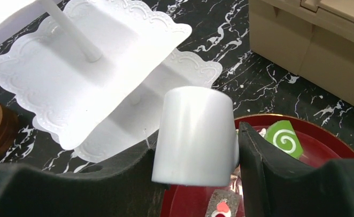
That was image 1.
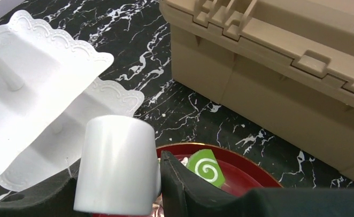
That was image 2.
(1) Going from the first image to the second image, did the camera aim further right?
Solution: yes
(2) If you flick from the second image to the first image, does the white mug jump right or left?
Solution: right
